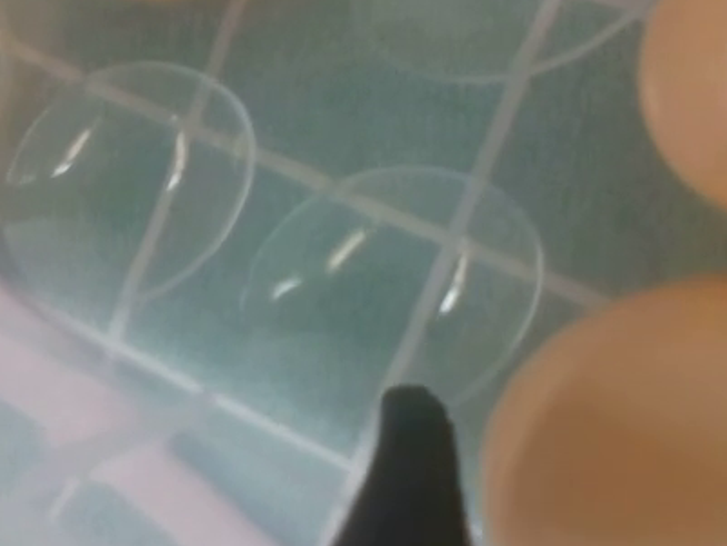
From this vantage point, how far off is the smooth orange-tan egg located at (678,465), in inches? ~4.7 inches
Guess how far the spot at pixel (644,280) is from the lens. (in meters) ~0.157 meters
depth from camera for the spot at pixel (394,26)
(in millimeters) ~166 millimeters
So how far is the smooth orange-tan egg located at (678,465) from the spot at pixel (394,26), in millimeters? ~80 millimeters
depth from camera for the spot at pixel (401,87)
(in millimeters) ~167 millimeters
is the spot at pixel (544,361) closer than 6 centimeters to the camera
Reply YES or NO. NO
